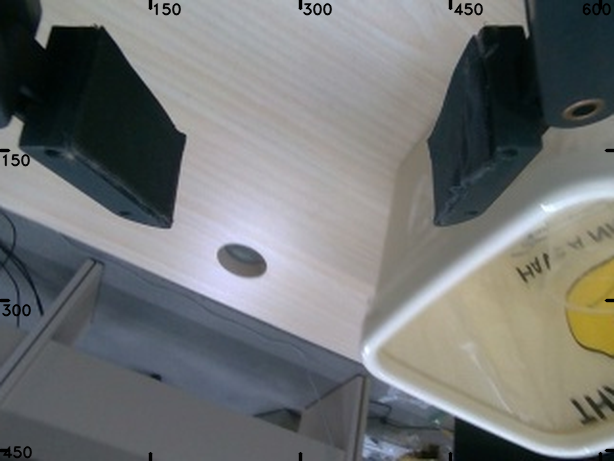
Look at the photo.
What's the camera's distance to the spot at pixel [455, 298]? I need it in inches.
10.6 inches.
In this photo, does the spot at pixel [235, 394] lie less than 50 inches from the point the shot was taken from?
No.
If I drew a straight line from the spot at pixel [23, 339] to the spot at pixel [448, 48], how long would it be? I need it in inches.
62.3 inches.
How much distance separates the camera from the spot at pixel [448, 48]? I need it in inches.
9.3 inches.
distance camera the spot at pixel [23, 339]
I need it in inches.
55.1 inches.
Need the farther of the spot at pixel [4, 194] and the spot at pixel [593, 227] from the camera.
The spot at pixel [4, 194].
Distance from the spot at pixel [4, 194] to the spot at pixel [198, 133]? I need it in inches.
9.2 inches.
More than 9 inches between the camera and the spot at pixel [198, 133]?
Yes.
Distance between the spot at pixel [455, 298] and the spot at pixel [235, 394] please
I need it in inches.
82.1 inches.
